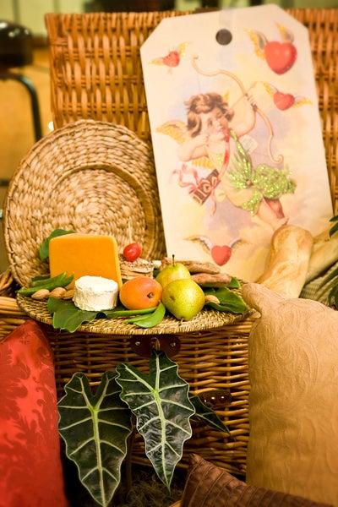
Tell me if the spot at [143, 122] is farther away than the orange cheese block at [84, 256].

Yes

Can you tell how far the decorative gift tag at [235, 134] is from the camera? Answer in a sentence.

From the lens, the decorative gift tag at [235, 134] is about 4.8 ft away.

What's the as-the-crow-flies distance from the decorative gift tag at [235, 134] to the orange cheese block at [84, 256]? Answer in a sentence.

The actual distance between the decorative gift tag at [235, 134] and the orange cheese block at [84, 256] is close to 1.2 ft.

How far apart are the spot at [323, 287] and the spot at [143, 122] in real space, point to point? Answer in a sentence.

The estimated distance from the spot at [143, 122] to the spot at [323, 287] is 1.4 ft.

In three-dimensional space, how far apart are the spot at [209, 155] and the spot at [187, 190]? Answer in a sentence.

Taking depth into account, the spot at [209, 155] and the spot at [187, 190] are 0.2 ft apart.

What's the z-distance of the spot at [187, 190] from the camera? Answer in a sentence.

From the viewpoint of this photo, the spot at [187, 190] is 4.8 ft away.

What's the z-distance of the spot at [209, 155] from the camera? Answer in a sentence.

The estimated depth of the spot at [209, 155] from the camera is 4.8 ft.

